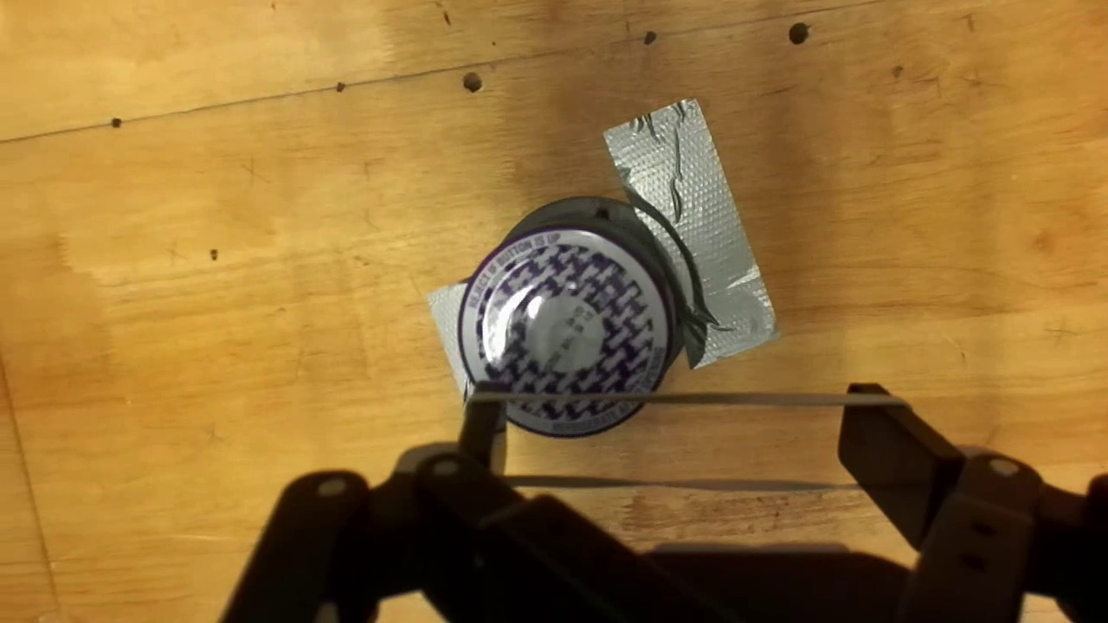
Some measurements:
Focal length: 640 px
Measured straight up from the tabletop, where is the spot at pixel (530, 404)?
approximately 5.2 in
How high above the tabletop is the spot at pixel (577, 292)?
approximately 5.2 in
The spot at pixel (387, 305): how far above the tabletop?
approximately 0.0 in
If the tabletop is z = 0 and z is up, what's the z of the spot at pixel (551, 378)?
approximately 5.1 in
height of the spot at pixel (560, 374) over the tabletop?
approximately 5.1 in
